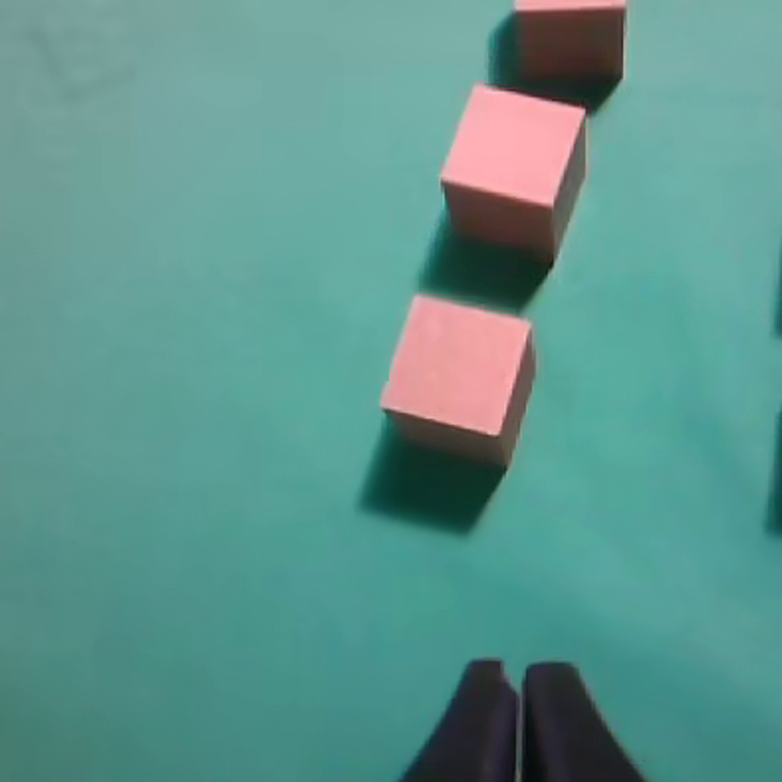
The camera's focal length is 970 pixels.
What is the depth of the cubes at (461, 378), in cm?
24.8
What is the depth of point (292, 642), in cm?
25.0
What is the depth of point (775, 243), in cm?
26.6
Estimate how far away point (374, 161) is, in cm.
28.1
